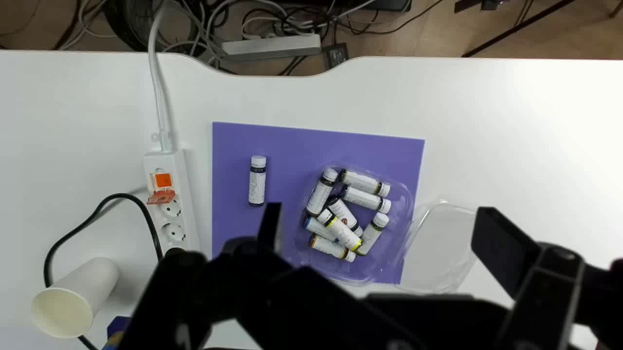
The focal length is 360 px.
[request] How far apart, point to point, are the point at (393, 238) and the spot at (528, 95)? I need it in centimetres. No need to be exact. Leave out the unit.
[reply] 30
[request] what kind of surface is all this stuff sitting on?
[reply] a white table
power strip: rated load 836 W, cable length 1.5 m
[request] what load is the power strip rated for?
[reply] the power strip is rated for 836 W.
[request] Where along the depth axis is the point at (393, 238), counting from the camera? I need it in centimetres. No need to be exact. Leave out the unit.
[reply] 60
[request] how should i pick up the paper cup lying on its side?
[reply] gently, so it doesn't get crushed
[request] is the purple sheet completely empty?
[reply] no, there are things on it
